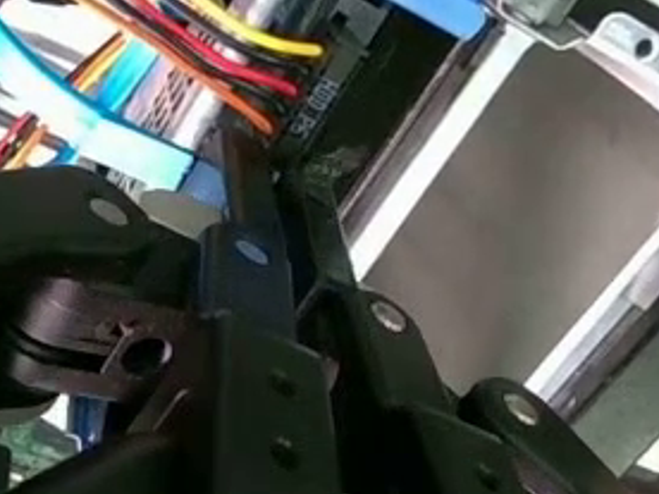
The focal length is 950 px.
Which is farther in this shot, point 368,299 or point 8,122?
point 8,122

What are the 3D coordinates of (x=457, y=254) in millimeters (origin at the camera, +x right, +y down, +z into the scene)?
(35, 2, 271)

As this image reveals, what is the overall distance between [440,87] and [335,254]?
0.148 feet

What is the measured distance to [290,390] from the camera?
93mm

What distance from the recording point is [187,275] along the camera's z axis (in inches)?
4.63

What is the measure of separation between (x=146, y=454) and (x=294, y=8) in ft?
0.316

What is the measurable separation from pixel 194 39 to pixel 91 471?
0.292 ft

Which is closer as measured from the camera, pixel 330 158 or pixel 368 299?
pixel 368 299

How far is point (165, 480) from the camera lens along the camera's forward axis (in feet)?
0.272

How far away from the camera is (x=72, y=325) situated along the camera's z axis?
103 millimetres

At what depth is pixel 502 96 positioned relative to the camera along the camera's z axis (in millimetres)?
282

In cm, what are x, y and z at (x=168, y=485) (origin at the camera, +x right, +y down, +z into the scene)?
(-1.4, 2.1, 8.2)

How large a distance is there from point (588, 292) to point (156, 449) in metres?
0.141

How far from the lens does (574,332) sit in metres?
0.181

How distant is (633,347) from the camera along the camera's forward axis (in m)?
0.178

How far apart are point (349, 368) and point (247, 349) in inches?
1.00

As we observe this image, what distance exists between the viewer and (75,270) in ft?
0.333

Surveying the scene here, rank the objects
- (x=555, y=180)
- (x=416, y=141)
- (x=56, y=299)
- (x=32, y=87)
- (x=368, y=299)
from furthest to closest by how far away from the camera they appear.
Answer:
(x=555, y=180)
(x=416, y=141)
(x=32, y=87)
(x=368, y=299)
(x=56, y=299)

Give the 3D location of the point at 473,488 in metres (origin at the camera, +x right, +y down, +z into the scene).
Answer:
(0.014, 0.023, 0.093)

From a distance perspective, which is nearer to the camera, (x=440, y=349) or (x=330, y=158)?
(x=330, y=158)

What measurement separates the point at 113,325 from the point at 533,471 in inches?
2.03

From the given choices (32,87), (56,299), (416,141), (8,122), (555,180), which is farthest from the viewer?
(8,122)

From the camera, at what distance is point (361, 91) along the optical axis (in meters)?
0.163
